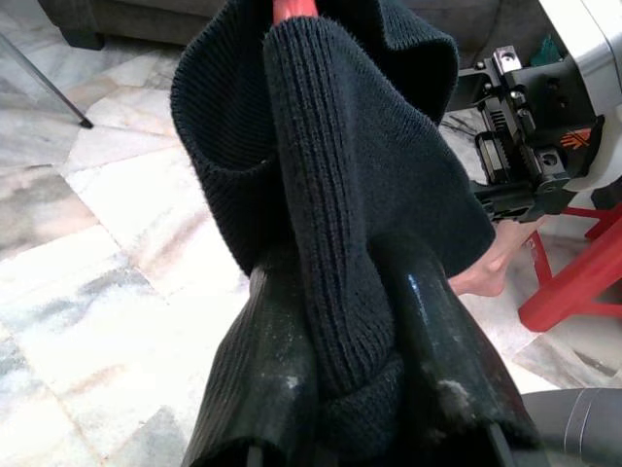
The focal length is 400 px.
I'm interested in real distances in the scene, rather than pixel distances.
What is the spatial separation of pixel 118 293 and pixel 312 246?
952 mm

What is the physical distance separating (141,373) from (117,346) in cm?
8.2

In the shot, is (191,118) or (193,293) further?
(193,293)

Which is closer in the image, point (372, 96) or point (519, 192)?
point (372, 96)

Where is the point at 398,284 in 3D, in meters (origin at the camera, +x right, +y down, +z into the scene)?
(0.014, 0.009, 0.066)

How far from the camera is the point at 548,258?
110.4 cm

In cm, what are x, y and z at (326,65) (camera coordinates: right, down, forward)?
(0.2, -2.6, 6.1)

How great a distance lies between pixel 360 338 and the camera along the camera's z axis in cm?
5.8

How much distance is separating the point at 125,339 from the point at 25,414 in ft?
0.673

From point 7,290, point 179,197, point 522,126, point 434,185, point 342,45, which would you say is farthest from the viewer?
point 179,197

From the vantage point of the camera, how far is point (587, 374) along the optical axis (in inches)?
35.71

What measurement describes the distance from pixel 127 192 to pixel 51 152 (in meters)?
0.282

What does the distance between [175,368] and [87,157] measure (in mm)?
699

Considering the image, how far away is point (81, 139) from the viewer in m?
1.166

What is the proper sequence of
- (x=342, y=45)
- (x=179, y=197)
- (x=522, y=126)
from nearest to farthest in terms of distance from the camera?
(x=342, y=45), (x=522, y=126), (x=179, y=197)

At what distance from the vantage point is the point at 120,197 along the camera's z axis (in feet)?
3.454

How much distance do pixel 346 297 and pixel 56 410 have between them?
897 mm

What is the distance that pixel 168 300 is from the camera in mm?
895

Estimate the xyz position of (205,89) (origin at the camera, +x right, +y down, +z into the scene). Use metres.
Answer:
(-0.022, -0.029, 0.079)

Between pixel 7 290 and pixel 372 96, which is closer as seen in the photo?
pixel 372 96

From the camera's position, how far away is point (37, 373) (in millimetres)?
771

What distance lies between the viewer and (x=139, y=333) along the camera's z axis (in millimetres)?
842

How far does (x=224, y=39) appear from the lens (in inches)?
3.09
